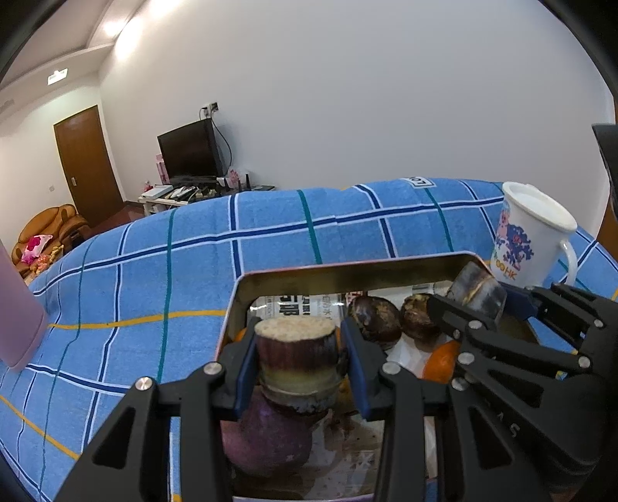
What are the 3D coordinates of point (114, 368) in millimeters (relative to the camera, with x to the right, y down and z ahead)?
(-177, 98, 153)

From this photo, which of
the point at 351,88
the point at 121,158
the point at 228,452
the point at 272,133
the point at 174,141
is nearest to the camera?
the point at 228,452

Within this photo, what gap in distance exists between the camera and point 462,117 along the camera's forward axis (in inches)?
27.84

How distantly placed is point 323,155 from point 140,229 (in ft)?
3.797

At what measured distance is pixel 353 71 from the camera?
2.737 feet

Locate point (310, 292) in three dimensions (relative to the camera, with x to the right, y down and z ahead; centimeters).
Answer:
(0.7, 2.3, 19.2)

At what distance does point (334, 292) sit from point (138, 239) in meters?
0.236

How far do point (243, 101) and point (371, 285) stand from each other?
1537mm

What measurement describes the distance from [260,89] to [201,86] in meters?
0.592

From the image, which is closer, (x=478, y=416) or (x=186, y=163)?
(x=478, y=416)

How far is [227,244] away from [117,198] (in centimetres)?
442.6

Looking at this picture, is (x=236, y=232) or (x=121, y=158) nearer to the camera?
(x=236, y=232)

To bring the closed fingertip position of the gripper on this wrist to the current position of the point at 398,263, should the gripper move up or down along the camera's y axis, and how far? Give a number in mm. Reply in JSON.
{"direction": "up", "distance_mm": 35}

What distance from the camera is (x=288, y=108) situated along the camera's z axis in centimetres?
112.1

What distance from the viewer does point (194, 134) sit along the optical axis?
1391mm

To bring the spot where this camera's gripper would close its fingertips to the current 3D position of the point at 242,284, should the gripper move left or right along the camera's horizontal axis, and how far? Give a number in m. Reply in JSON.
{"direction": "left", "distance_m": 0.044}

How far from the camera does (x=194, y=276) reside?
8.67 inches

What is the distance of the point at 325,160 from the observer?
1219 mm

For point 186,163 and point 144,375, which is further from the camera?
point 186,163

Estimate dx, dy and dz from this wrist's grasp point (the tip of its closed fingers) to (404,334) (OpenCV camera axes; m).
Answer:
(0.079, 0.019, 0.034)

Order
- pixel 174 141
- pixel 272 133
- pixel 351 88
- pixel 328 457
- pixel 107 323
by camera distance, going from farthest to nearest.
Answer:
1. pixel 174 141
2. pixel 272 133
3. pixel 351 88
4. pixel 107 323
5. pixel 328 457

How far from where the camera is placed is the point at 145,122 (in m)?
1.819

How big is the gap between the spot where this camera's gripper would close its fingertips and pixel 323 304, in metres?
0.063

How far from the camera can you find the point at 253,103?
1197 millimetres

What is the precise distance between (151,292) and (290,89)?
4.267ft

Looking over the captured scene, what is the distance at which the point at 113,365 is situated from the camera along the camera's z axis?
0.510ft

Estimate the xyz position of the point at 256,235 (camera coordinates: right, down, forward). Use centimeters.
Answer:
(-4.7, -2.9, 23.4)
